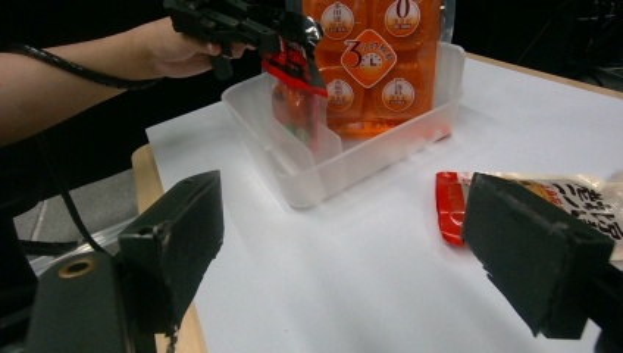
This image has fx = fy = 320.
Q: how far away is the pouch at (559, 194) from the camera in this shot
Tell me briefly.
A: Maybe 10.1 inches.
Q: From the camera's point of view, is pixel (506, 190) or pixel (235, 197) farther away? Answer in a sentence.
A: Pixel (235, 197) is more distant.
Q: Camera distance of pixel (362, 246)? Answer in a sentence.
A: It's 10.8 inches away.
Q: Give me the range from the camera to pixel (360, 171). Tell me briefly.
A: Approximately 12.6 inches.
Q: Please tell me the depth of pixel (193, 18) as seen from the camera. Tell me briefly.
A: Approximately 12.3 inches.
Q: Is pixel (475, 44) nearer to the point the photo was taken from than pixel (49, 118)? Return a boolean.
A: false
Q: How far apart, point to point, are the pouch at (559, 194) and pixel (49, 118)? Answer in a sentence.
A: I get 21.7 inches.
